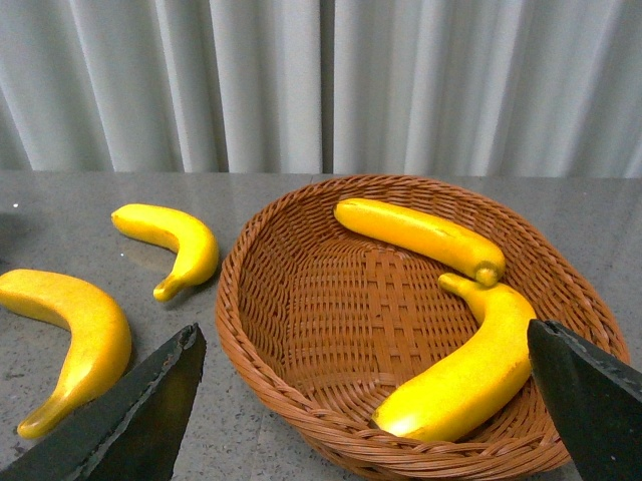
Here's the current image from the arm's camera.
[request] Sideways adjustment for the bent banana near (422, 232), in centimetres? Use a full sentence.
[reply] Laterally, the bent banana near (422, 232) lies away from the gripper tips by 8.8 centimetres right.
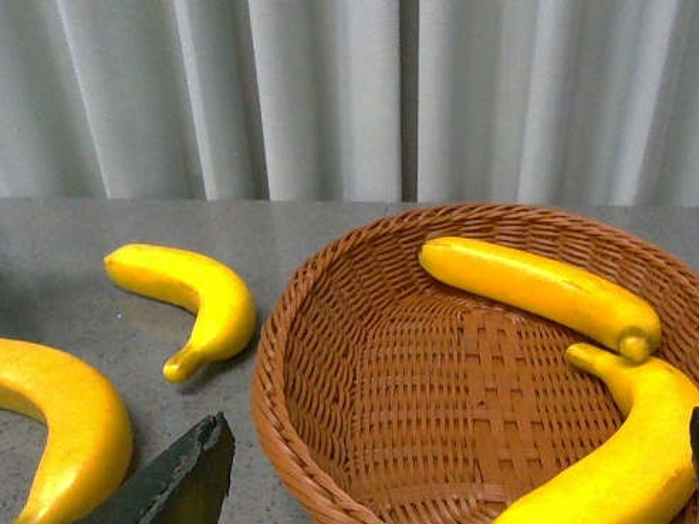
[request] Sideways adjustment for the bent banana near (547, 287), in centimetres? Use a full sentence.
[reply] Laterally, the bent banana near (547, 287) lies away from the gripper tips by 9.1 centimetres right.
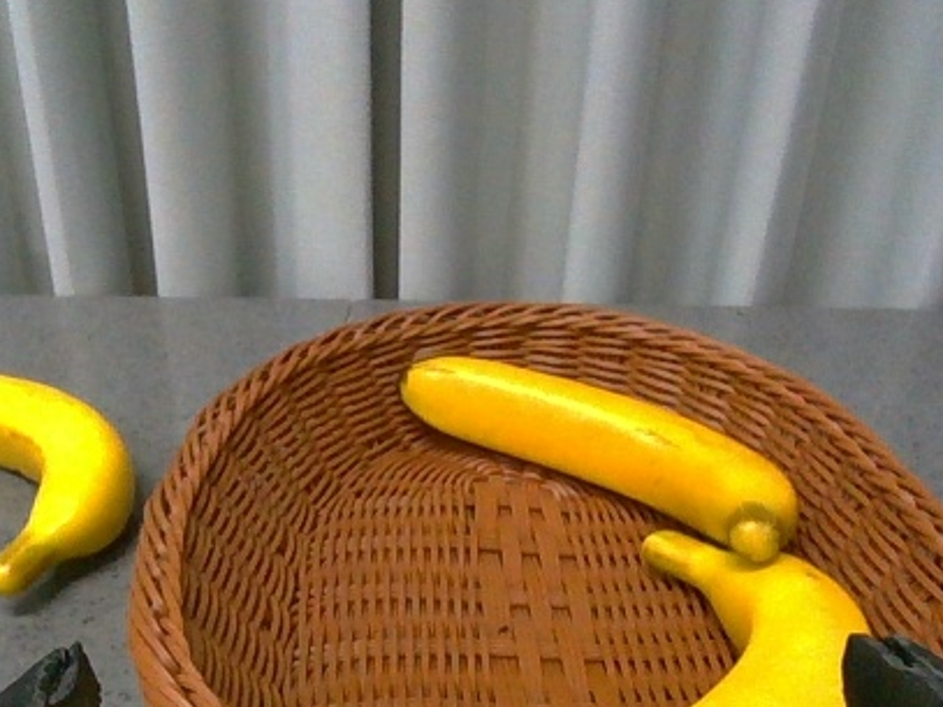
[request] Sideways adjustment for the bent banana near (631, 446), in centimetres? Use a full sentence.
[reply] Laterally, the bent banana near (631, 446) lies away from the gripper tips by 9.8 centimetres right.
